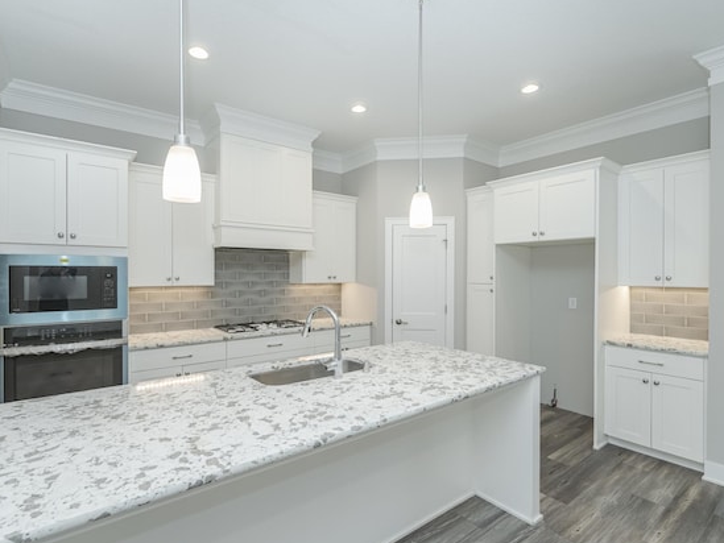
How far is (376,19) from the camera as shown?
225cm

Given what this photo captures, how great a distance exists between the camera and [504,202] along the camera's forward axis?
12.6 ft

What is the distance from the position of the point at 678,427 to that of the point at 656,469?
35 centimetres

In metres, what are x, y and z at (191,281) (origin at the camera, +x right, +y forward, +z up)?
(-1.50, 3.45, -0.09)

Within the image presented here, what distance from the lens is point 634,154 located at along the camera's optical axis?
3.56 m

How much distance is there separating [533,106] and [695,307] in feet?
6.82

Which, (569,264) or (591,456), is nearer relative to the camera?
(591,456)

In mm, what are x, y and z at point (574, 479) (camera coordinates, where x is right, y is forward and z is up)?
(1461, 2798, -1435)

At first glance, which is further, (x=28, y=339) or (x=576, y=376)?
(x=576, y=376)

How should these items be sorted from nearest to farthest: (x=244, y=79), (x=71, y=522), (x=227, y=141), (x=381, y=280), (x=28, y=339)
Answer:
1. (x=71, y=522)
2. (x=28, y=339)
3. (x=244, y=79)
4. (x=227, y=141)
5. (x=381, y=280)

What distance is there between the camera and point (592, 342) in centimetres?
386

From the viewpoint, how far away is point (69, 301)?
258 centimetres

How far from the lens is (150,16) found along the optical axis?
2.17 metres

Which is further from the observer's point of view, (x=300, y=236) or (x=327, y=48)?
(x=300, y=236)

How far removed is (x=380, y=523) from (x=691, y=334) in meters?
2.95

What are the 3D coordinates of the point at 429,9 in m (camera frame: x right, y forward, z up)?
(0.36, 2.18, 1.42)

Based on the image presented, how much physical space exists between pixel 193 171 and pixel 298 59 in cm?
150

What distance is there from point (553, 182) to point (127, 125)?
3.70 metres

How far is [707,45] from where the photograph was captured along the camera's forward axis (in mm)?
2549

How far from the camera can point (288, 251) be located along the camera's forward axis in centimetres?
422

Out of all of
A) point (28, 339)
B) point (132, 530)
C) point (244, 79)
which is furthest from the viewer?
point (244, 79)

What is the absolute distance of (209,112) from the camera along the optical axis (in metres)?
3.41

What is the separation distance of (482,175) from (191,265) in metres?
3.10
